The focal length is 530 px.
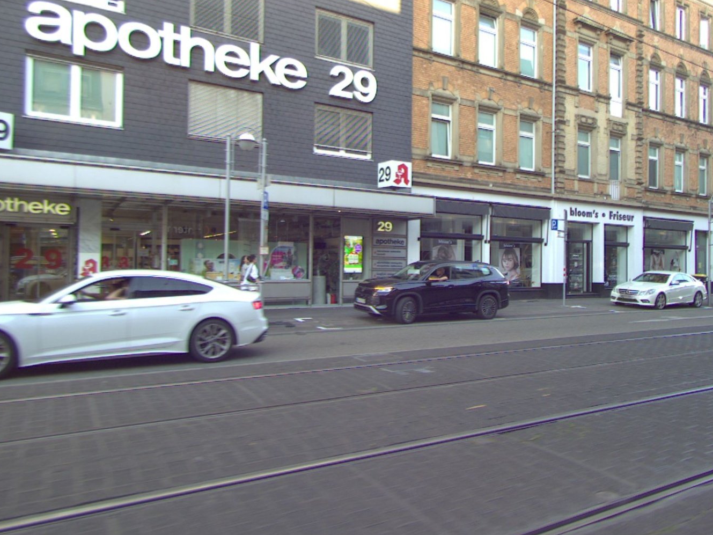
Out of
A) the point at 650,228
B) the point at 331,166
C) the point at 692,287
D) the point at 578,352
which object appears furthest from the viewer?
the point at 650,228

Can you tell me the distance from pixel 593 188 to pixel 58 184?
21.1 m

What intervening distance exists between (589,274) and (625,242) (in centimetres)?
298

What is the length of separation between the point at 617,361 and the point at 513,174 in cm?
1520

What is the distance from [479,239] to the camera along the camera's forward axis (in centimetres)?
2094

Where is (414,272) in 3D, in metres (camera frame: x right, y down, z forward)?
(1.78, 0.15, 16.04)

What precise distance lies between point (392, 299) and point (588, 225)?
1459cm

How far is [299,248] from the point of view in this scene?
58.1 ft

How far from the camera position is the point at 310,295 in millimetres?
17908

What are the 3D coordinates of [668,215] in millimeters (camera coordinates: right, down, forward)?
(16266, -2605, 26929)

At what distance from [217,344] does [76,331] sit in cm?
189

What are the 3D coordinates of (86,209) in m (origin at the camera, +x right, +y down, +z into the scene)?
(-7.08, -1.49, 14.13)

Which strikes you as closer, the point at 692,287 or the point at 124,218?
the point at 124,218

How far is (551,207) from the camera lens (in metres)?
22.5

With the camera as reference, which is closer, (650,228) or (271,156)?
(271,156)

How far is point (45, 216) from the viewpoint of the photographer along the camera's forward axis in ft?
45.1

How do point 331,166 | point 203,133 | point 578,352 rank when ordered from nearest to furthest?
1. point 578,352
2. point 203,133
3. point 331,166

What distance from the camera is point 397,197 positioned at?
1687cm

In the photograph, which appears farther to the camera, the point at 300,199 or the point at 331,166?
the point at 331,166

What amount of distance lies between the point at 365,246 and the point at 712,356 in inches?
467

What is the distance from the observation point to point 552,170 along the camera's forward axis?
891 inches

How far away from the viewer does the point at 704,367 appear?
7.13 meters

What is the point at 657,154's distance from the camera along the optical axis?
1043 inches
